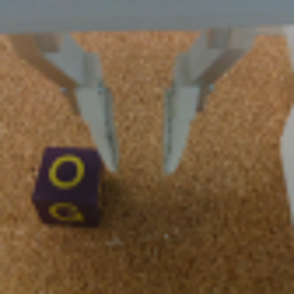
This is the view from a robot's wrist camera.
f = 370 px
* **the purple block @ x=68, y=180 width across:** 3.4cm.
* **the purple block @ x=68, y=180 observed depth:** 21.4cm.
